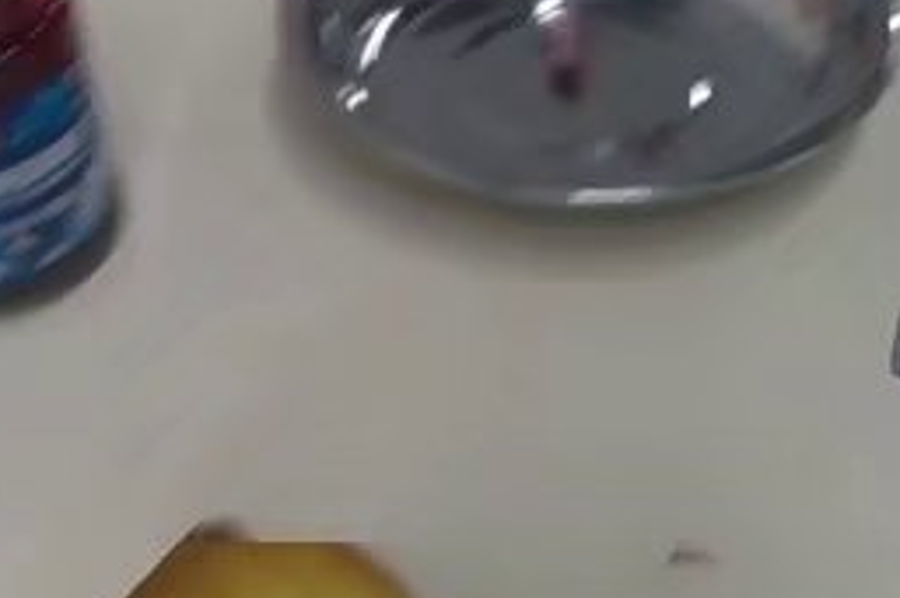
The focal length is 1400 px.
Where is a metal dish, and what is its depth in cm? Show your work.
Position in the image: (537, 54)
Edge pixels: (285, 36), (898, 36)
Apparent size = 898 - 285 = 613 px
Real size ≈ 13.7 cm
Distance from the camera = focal length * real size / apparent size = 1400 * 13.7 / 613 = 31.3 cm
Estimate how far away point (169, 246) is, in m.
0.309
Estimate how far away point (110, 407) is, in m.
0.275
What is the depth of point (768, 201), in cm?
30.2
